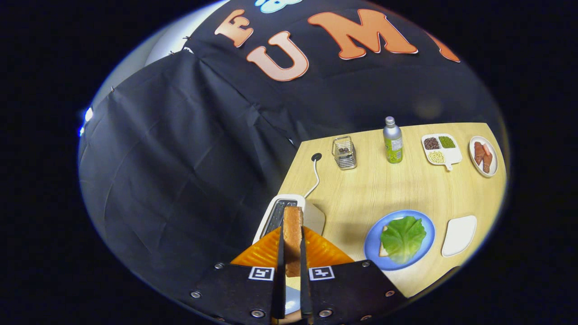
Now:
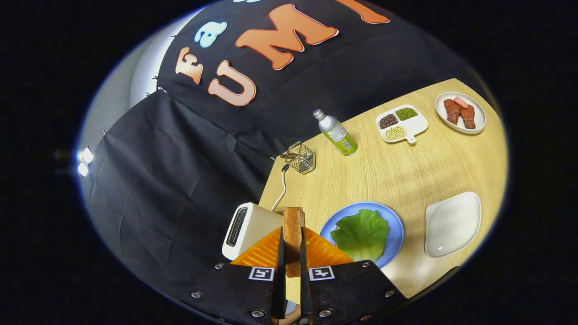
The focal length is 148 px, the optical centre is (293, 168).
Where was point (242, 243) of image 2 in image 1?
hidden
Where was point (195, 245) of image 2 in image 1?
[192, 226]
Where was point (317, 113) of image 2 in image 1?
[390, 120]
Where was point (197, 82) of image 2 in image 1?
[237, 45]
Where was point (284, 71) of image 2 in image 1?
[348, 63]
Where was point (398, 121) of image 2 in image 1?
[440, 147]
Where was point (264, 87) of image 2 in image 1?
[317, 70]
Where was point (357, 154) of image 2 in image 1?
[402, 165]
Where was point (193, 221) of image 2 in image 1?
[195, 199]
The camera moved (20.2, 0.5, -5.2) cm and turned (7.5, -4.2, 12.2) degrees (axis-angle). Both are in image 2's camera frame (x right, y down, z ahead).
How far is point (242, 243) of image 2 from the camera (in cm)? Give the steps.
Same point in image 1: hidden, so can't triangulate
Depth by eye ≈ 31.9 cm
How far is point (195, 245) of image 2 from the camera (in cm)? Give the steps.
Same point in image 1: (192, 226)
Lens distortion: too large to triangulate
Depth by eye ≈ 66.0 cm
